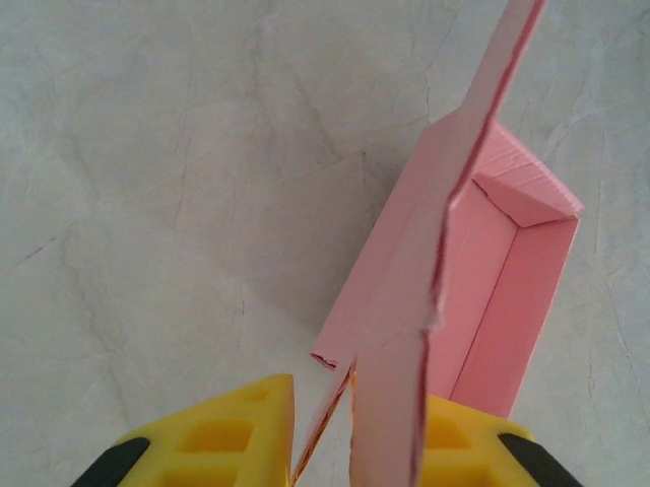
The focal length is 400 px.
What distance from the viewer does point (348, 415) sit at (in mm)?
232

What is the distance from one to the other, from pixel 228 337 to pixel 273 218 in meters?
0.075

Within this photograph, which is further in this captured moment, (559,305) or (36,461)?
(559,305)

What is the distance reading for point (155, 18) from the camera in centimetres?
25.2

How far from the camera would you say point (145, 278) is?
22.3cm

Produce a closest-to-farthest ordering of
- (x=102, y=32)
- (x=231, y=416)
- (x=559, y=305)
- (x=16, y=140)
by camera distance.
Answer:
(x=231, y=416), (x=16, y=140), (x=102, y=32), (x=559, y=305)

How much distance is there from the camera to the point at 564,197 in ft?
0.755

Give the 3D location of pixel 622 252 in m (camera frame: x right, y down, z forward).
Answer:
(0.226, 0.005, 0.294)

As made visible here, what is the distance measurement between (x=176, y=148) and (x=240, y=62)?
0.073 m

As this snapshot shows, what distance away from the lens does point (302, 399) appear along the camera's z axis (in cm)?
22.8

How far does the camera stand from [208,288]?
229 millimetres

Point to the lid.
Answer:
[391,406]

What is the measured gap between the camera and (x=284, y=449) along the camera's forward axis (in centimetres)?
7.1

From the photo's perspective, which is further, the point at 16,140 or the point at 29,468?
the point at 16,140

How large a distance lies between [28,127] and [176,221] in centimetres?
9.8

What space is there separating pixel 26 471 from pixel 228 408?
0.635 feet

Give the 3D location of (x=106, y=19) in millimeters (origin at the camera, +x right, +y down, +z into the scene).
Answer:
(-132, -140, 245)

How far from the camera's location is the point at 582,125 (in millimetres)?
309
